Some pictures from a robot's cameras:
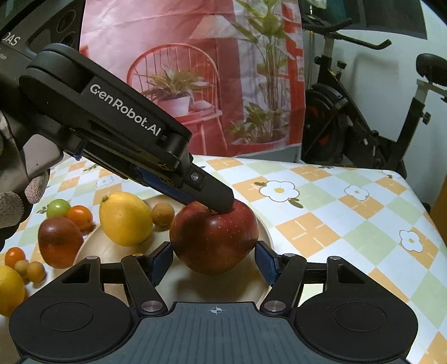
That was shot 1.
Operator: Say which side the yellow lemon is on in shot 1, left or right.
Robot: left
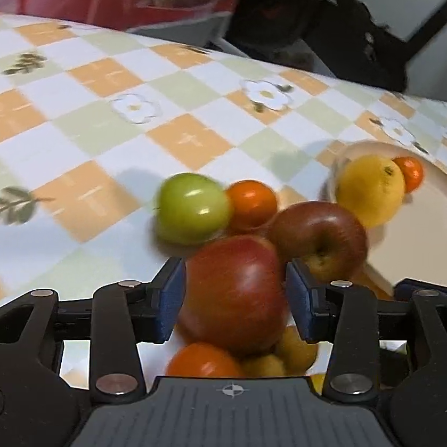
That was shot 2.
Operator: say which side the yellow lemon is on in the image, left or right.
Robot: right
